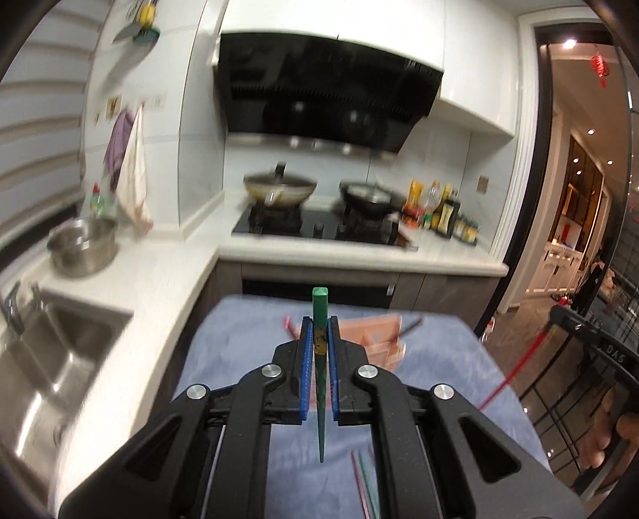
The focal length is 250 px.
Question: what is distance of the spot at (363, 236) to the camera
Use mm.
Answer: I'd estimate 1039 mm.

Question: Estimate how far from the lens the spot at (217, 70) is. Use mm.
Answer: 731 mm, roughly.

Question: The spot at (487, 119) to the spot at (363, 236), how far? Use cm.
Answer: I'd say 86.2 cm.

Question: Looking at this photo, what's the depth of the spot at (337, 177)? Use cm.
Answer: I'd estimate 130.6 cm.

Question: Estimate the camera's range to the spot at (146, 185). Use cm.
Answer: Maybe 65.5 cm.

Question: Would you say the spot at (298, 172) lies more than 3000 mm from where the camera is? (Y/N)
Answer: N

